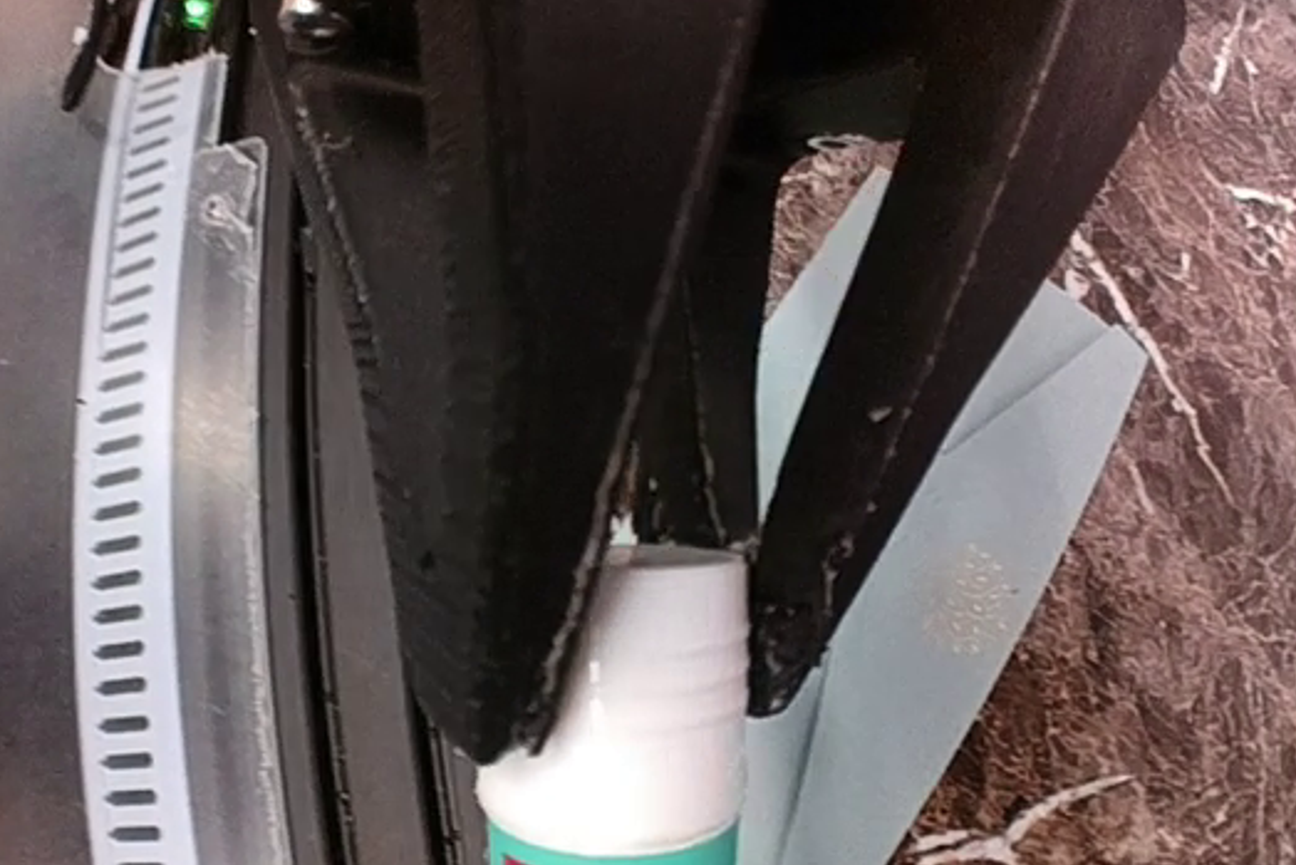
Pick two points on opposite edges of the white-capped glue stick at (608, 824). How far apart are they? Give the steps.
Actual size: about 2.1 cm
Opposite edges: (490, 820), (735, 829)
Size in pixels = sqrt((735 - 490)^2 + (829 - 820)^2) = 245 px
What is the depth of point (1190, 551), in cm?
22.2
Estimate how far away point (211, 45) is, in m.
0.279
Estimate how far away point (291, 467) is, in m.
0.235
